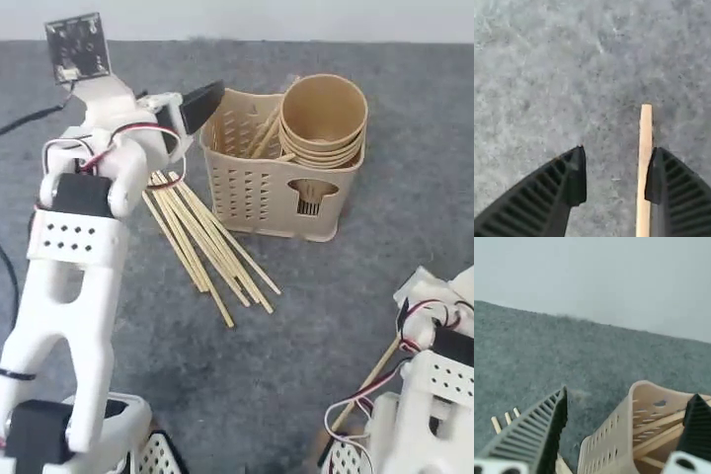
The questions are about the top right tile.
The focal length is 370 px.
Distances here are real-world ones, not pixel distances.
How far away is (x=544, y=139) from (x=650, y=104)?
54mm

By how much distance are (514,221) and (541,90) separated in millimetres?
95

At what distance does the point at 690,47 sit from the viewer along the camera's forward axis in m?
0.161

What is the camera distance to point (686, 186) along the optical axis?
11.0 centimetres

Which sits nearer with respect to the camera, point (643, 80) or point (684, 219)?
point (684, 219)

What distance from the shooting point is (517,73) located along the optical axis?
0.187 m

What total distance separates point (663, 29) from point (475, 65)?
0.100 meters

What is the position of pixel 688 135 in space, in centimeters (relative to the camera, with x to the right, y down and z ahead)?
(4.2, 0.7, 16.1)

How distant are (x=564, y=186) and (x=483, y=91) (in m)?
0.097

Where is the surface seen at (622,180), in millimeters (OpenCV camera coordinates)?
(14, 28, 168)

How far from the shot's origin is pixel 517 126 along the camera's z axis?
18.4 centimetres

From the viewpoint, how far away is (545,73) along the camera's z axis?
0.182 m

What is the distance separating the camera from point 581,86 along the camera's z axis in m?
0.176

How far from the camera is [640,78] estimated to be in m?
0.168

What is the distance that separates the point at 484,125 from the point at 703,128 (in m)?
0.108

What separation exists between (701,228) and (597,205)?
8.2 centimetres

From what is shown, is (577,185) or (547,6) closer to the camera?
(577,185)

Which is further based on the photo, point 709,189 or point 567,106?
point 567,106

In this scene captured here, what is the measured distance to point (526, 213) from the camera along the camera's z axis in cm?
10.1

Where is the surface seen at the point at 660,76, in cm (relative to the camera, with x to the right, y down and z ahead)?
(3.1, -1.9, 16.5)

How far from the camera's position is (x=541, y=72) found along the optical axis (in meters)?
0.183
